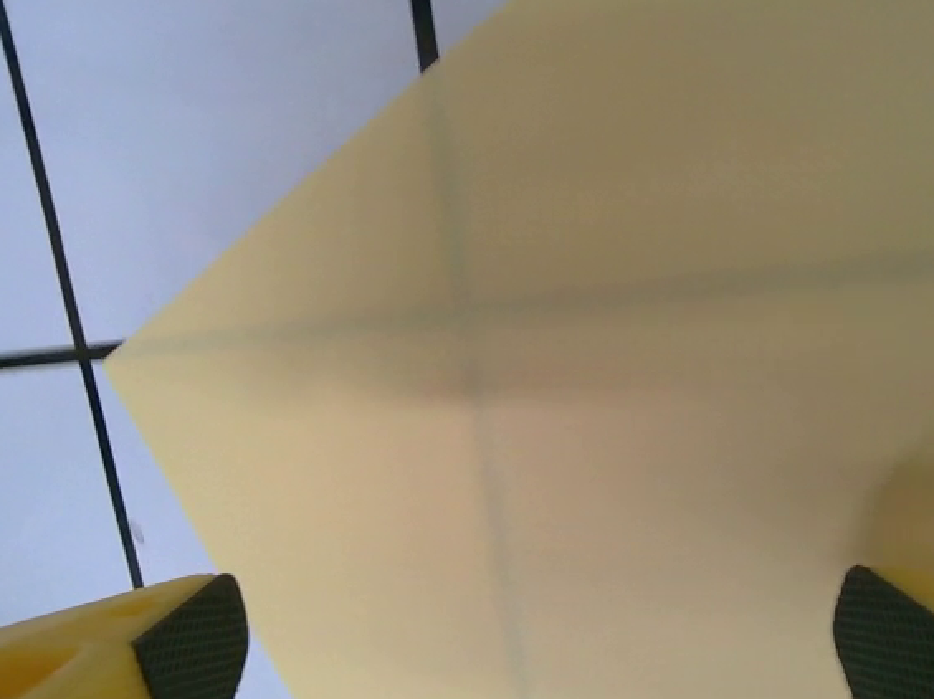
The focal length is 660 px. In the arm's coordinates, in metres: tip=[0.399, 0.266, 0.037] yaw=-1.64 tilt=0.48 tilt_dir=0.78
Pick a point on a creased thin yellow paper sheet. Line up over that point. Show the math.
Creased thin yellow paper sheet: at (534, 418)
Where the gripper would land: (590, 536)
Gap right in the picture ≈ -0.010 m
Gap up in the picture ≈ 0.021 m
Picture right, in the arm's axes = (cos(yaw), sin(yaw)) = (cos(-1.64), sin(-1.64)) = (-0.069, -0.998)
Picture up, in the arm's axes = (-sin(yaw), cos(yaw)) = (0.998, -0.069)
Move = gap right · picture right + gap up · picture up = -0.010 · (-0.069, -0.998) + 0.021 · (0.998, -0.069) = (0.022, 0.009) m
Goal = tip + move = (0.399, 0.266) + (0.022, 0.009) = (0.421, 0.275) m
Distance to move = √(0.022² + 0.009²) = 0.024 m
Lined up to begin with (within 0.02 m)? 0.024 ≥ 0.02, so no
